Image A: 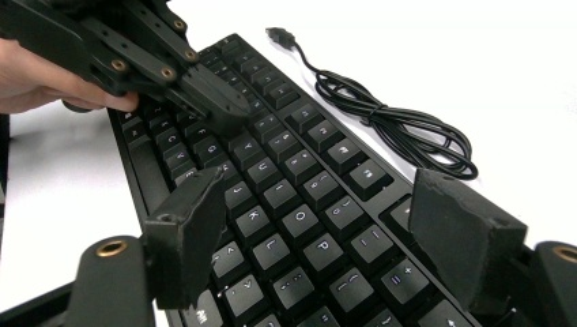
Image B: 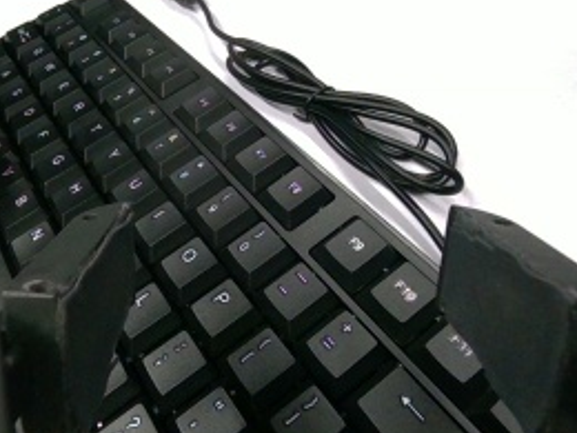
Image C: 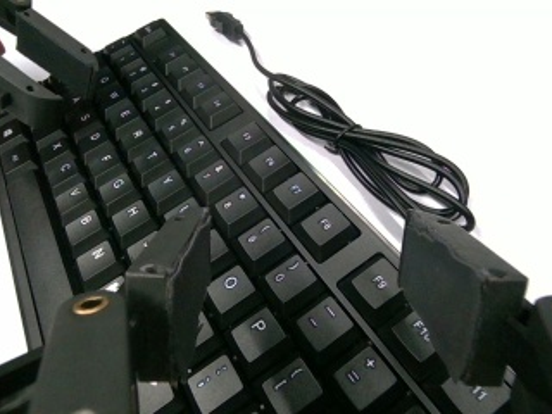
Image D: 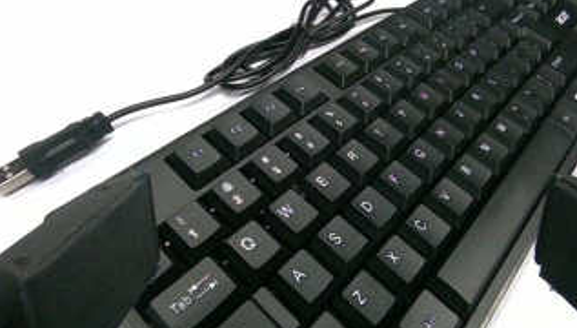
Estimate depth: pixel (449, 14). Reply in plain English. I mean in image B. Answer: Around 236 mm.
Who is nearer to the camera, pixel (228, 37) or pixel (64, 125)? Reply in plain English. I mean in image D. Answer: Pixel (64, 125) is in front.
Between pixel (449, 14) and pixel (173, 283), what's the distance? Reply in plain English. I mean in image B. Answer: It's about 187 mm.
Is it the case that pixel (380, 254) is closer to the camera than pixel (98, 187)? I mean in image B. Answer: yep
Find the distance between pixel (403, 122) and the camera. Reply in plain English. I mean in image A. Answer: It's roughly 180 mm from the lens.
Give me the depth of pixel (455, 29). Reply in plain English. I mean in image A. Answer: I'd say 239 mm.
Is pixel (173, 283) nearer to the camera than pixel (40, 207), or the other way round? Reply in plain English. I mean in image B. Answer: Pixel (173, 283) is the nearer one.
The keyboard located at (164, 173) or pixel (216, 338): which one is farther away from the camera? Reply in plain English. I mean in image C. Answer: The keyboard located at (164, 173) is the farther one.
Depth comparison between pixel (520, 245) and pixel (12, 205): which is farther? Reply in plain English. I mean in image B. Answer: pixel (12, 205)
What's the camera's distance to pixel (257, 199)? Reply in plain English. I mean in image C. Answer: Looks like 151 mm.
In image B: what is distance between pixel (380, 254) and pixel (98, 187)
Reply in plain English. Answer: roughly 105 mm
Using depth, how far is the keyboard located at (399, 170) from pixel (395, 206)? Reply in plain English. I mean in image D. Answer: Close to 18 mm.
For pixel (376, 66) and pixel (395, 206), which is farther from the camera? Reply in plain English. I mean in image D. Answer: I think pixel (376, 66).
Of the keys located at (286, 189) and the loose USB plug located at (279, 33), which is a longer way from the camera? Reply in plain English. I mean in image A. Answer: The farther one is the loose USB plug.
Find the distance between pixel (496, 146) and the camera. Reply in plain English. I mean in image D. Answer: Maybe 174 mm.
